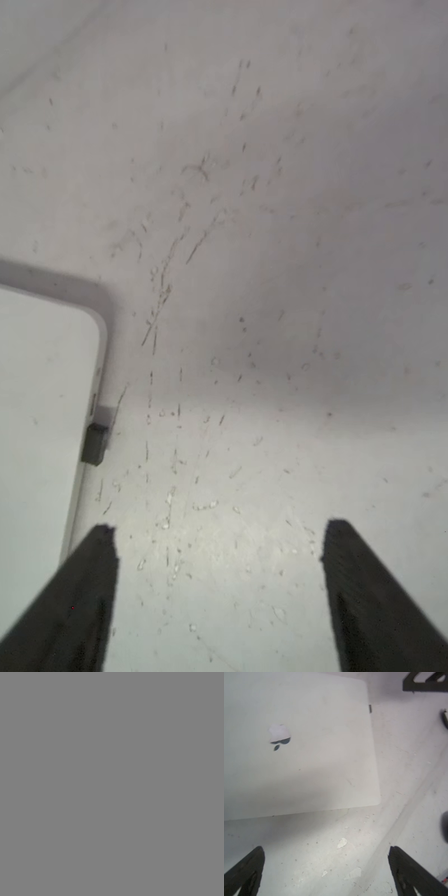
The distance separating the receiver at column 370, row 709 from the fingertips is twenty-four centimetres.
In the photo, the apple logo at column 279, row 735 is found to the left of the gripper.
